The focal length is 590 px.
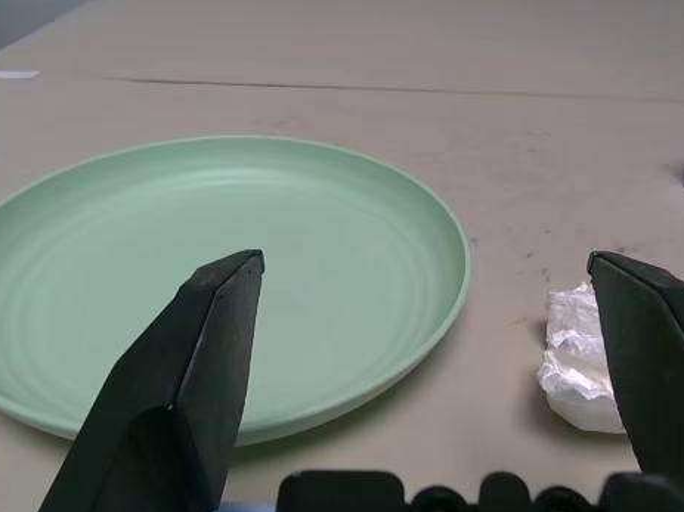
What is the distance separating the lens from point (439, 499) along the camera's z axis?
0.198 ft

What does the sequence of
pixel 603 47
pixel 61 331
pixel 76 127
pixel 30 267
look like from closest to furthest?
pixel 61 331, pixel 30 267, pixel 76 127, pixel 603 47

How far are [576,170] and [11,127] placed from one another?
1.208ft

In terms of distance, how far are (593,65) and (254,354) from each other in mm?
503

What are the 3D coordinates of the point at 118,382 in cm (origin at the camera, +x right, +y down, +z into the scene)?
(-3.0, 1.7, 8.1)

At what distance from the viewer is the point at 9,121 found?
401mm

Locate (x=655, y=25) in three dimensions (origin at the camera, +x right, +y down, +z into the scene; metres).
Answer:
(0.414, -0.306, 0.726)

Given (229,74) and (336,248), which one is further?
(229,74)

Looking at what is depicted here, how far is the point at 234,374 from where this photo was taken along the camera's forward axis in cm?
10.3

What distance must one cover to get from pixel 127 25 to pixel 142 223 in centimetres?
45.0

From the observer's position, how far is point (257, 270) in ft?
0.40

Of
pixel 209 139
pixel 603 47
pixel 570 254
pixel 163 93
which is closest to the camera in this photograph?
pixel 570 254

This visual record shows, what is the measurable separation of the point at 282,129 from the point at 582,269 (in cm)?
22.5

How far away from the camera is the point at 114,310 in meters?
0.23

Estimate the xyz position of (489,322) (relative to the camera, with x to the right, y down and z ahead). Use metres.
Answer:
(0.060, 0.027, 0.234)

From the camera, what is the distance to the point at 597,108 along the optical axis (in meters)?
0.45

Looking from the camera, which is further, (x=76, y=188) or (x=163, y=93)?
(x=163, y=93)

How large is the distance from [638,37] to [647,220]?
1.567ft

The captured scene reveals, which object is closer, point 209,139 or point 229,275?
point 229,275

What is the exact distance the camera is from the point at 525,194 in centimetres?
32.8

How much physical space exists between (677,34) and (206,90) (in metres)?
0.59

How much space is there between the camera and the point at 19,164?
34.6 cm

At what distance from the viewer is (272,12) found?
27.87 inches
